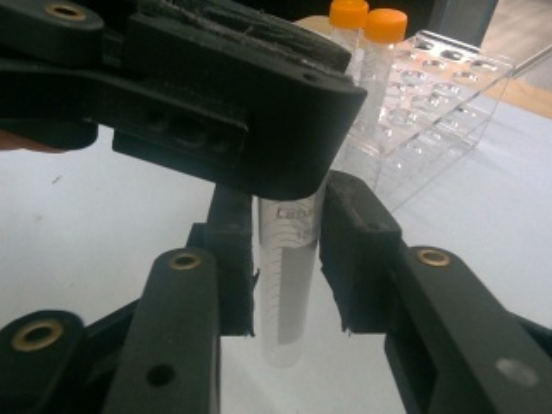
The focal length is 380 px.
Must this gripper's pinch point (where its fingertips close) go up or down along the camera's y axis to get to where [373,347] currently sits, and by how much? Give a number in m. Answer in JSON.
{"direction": "down", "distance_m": 0.065}

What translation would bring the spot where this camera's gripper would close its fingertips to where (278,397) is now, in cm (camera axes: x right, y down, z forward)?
(-0.3, 8.3, 6.6)

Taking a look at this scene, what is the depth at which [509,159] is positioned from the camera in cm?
30.8

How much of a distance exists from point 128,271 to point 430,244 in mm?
192

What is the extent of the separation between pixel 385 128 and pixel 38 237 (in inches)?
9.17

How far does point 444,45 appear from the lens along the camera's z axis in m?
0.293

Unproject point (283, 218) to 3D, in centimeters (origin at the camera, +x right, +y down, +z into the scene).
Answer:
(0.2, 0.3, 8.6)

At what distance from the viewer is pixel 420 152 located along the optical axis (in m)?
0.282

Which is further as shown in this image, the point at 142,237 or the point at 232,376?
the point at 142,237

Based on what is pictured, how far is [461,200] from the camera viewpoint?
27.4 cm

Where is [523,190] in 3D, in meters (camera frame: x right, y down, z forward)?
(0.182, -0.012, 0.282)

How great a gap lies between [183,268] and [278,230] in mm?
26

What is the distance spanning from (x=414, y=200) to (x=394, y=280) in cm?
20.8

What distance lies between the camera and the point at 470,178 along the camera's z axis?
29.0 centimetres

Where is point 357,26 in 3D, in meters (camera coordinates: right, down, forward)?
(0.045, -0.101, 0.210)

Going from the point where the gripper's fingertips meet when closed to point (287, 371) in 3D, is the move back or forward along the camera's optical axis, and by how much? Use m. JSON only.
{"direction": "forward", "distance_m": 0.075}

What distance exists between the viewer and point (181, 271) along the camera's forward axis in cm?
6.8

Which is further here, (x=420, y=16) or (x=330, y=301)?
(x=420, y=16)

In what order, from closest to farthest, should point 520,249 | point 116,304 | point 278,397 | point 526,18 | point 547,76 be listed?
1. point 278,397
2. point 116,304
3. point 520,249
4. point 547,76
5. point 526,18

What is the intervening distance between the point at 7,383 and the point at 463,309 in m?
0.067

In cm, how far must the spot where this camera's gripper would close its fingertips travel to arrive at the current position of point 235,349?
10.9

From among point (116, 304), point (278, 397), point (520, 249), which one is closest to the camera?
point (278, 397)

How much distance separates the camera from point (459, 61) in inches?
10.82

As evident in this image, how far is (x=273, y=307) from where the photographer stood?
0.353 ft

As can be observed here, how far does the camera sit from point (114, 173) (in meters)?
0.291

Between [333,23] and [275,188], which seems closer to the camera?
[275,188]

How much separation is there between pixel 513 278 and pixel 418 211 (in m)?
0.069
